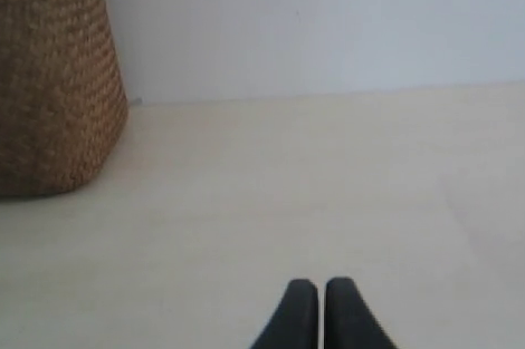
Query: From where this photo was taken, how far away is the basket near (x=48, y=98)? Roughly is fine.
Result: 478 millimetres
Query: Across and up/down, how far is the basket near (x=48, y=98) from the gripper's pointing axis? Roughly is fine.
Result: left by 234 millimetres, then down by 37 millimetres
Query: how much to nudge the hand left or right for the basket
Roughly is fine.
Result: left by 234 millimetres
